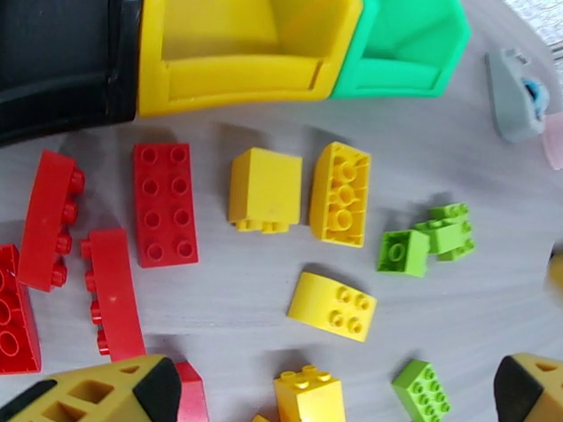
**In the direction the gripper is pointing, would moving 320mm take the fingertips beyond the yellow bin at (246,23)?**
Yes

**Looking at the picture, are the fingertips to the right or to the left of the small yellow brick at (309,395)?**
Right

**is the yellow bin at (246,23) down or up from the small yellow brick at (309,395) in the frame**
Up

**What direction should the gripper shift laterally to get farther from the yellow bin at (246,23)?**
Right

